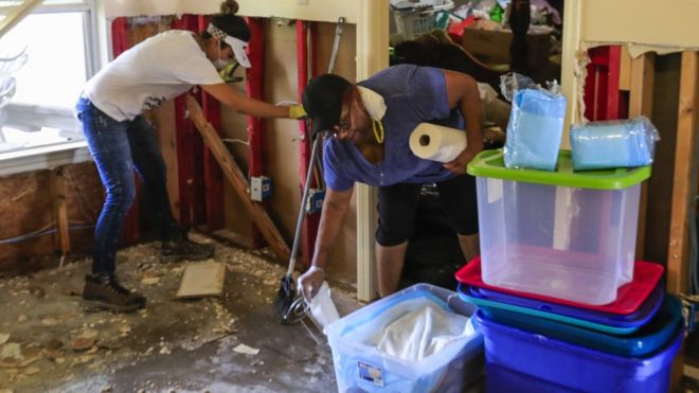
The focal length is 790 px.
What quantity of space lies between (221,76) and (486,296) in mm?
1943

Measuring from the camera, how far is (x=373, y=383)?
2463 mm

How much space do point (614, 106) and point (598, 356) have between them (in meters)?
0.86

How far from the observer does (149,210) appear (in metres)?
4.42

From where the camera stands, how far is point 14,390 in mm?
2898

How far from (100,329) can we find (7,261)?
94 centimetres

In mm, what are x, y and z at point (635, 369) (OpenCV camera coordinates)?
(760, 458, 2102)

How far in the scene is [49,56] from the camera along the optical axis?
13.6ft

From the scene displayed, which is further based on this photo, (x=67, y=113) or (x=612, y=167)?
(x=67, y=113)

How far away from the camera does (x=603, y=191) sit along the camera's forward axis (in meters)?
2.09

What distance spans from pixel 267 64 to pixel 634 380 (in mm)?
2462

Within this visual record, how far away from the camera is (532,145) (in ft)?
7.14

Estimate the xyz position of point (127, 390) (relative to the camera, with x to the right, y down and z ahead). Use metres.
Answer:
(-0.81, 0.71, 2.89)

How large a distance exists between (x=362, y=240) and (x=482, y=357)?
98 cm

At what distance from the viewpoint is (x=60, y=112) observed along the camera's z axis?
4.19m

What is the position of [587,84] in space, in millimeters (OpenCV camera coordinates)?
(793, -374, 2641)

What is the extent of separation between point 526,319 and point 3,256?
9.19 ft

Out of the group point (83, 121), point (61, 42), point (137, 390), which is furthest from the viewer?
point (61, 42)

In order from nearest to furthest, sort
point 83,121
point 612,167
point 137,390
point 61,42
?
point 612,167 → point 137,390 → point 83,121 → point 61,42

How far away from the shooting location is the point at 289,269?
3.47 m

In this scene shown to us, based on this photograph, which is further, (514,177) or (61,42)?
(61,42)

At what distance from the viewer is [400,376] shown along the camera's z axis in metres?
2.39

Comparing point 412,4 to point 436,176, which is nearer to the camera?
point 436,176
